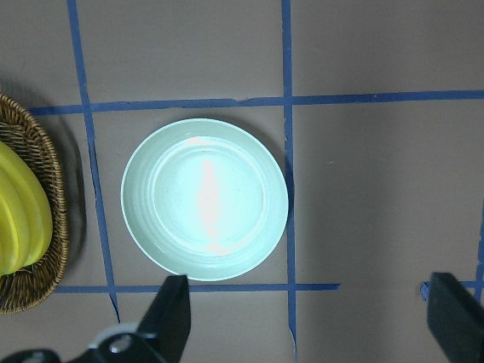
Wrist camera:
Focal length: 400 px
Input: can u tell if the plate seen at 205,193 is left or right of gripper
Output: Left.
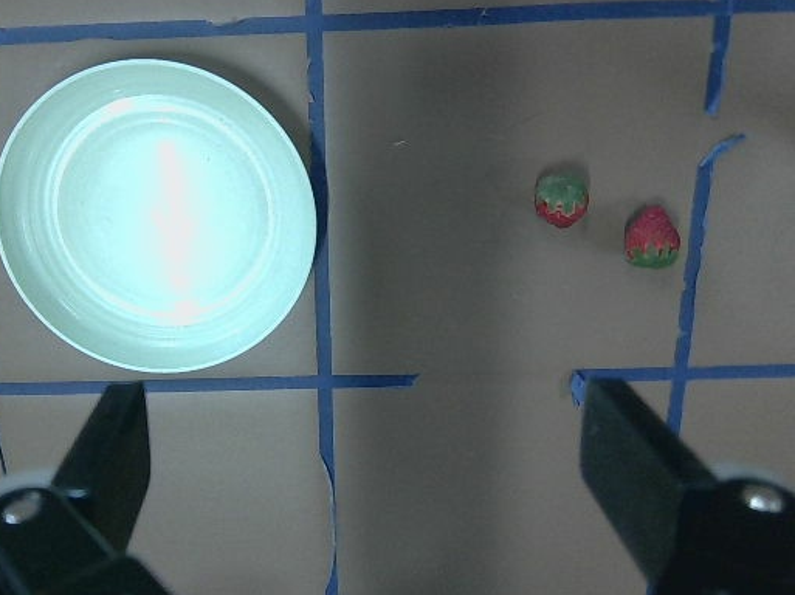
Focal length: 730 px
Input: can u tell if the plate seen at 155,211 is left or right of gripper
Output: Left.
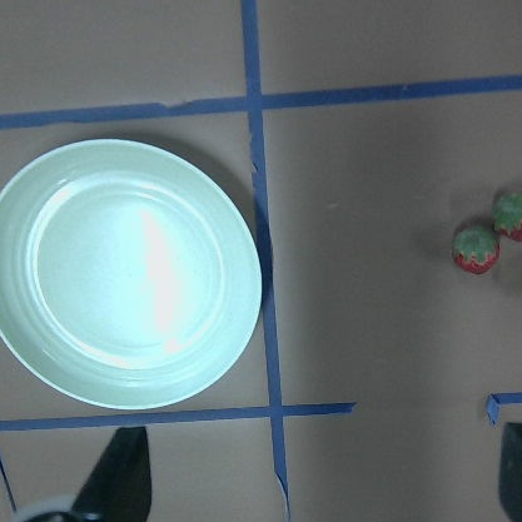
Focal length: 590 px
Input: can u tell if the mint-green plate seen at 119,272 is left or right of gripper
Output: Left.
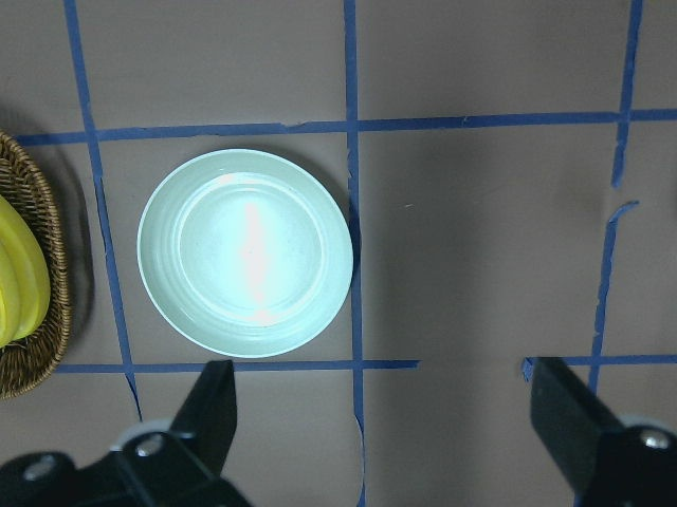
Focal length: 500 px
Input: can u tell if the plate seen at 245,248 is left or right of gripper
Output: Left.
